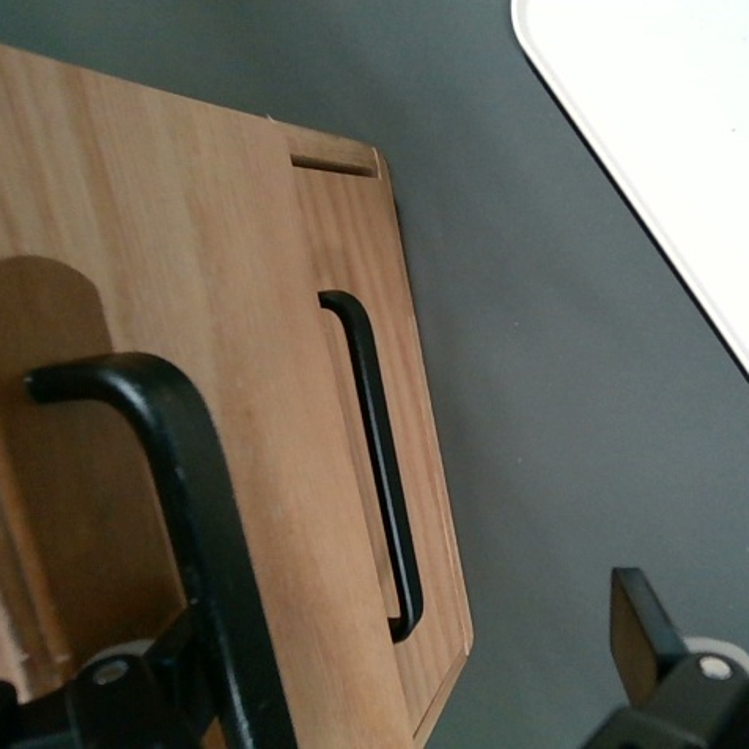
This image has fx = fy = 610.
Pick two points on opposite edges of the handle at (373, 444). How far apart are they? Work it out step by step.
Actual span ≈ 16.2 cm
Opposite edges: (341, 292), (413, 627)
Span in pixels = sqrt((413 - 341)^2 + (627 - 292)^2) = 343 px
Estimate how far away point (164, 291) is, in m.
0.17
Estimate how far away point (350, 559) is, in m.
0.24
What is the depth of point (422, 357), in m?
0.40
